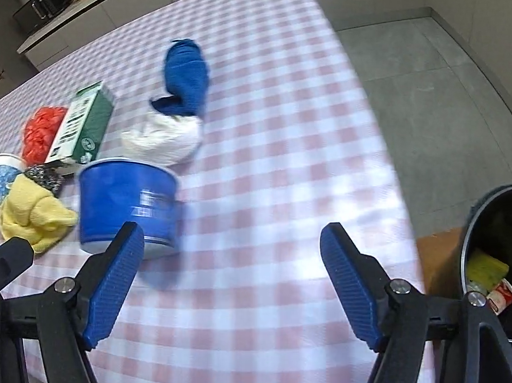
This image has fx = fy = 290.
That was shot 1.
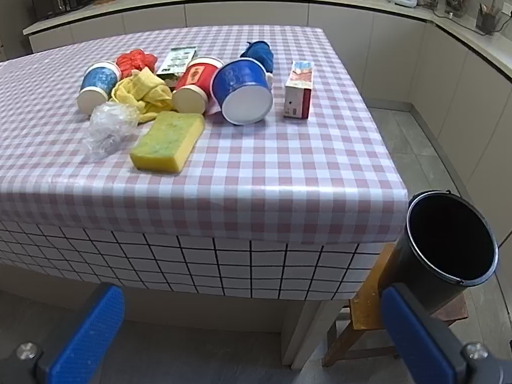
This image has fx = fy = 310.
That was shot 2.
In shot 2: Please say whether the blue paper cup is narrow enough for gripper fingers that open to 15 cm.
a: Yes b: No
a
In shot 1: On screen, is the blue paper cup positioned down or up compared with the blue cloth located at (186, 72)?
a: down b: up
a
